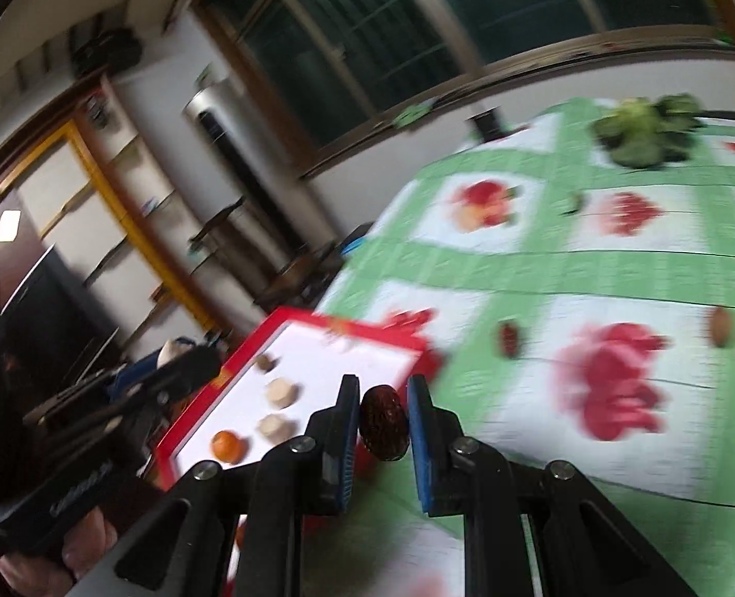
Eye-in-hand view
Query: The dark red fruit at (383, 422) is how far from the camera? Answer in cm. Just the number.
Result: 10.9
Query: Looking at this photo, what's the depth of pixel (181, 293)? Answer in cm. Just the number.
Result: 172.9
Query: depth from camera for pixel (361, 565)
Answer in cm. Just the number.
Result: 14.2
